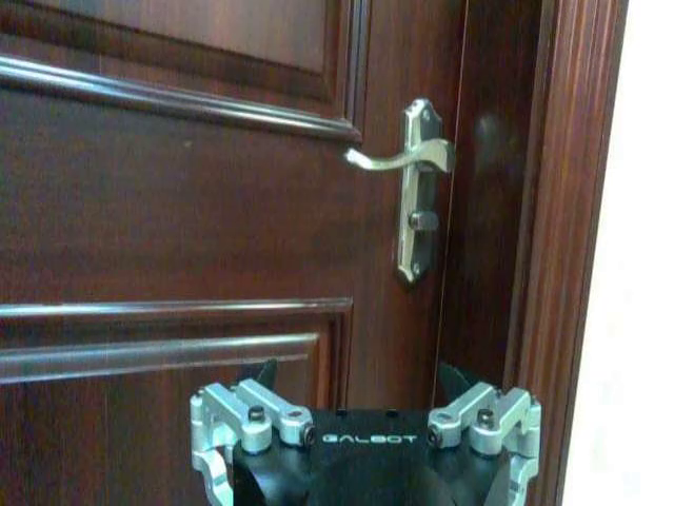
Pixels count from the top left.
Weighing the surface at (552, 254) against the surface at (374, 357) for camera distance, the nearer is the surface at (552, 254).
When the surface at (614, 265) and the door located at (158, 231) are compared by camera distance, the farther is the surface at (614, 265).
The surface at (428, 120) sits 366 mm from the camera.
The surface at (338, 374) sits 370 mm from the camera.
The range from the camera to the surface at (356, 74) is 342 mm.
